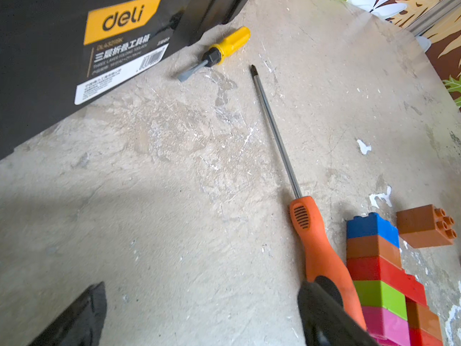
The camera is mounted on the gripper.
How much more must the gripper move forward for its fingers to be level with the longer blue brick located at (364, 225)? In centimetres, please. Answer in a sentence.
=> The forward offset of the longer blue brick located at (364, 225) from the gripper's fingertips along the approach axis is 12.2 cm.
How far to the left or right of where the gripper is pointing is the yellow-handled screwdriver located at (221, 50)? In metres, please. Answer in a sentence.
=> Centering the tool tip on the yellow-handled screwdriver located at (221, 50) calls for a sideways translation of 0.015 m right.
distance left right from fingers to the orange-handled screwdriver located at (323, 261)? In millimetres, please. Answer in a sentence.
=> The left-right offset of the orange-handled screwdriver located at (323, 261) with respect to the end effector is 93 mm right.
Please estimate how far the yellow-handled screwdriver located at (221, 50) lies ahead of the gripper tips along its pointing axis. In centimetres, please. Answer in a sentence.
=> In the gripper's forward direction, the gap from the tips to the yellow-handled screwdriver located at (221, 50) measures 19.5 cm.
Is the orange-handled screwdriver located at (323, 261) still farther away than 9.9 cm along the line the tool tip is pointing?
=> No
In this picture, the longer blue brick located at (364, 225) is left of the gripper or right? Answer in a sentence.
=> With respect to the fingers, the longer blue brick located at (364, 225) is located on the right.
